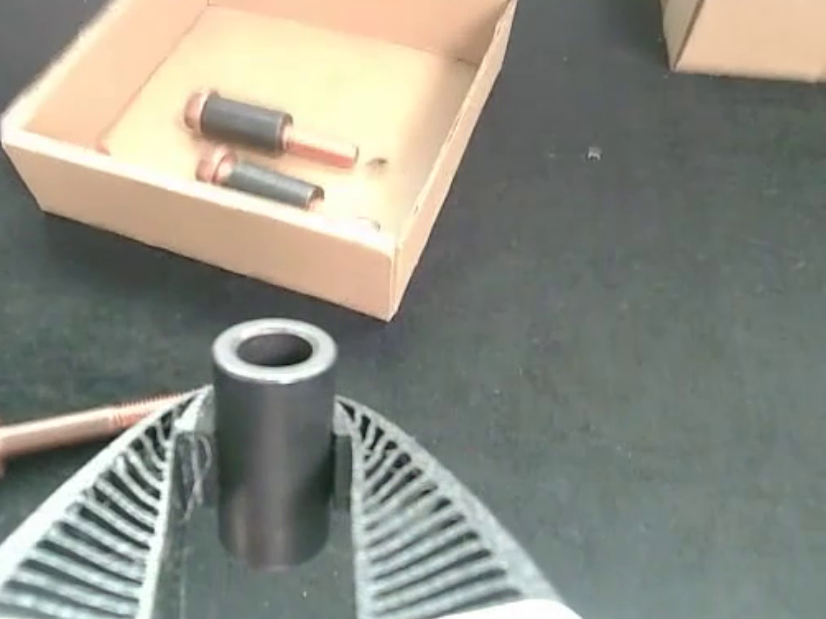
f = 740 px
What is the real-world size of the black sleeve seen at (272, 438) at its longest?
42 millimetres

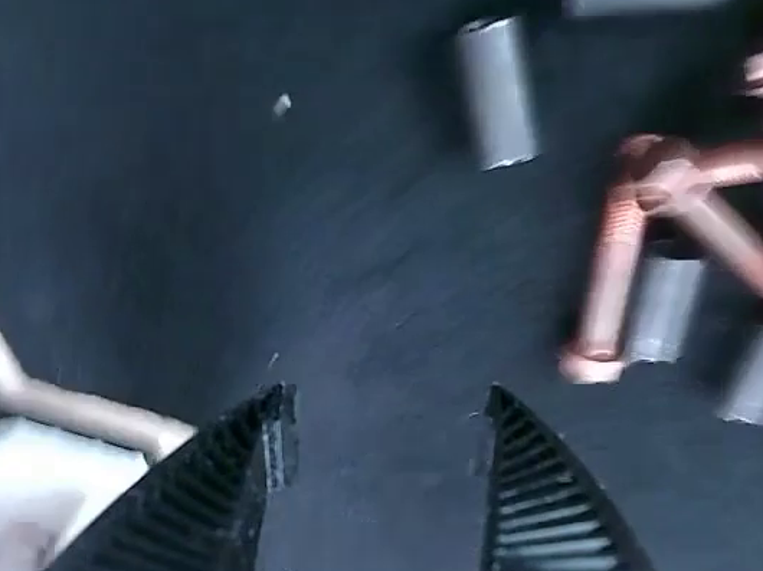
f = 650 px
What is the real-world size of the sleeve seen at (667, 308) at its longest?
34 millimetres

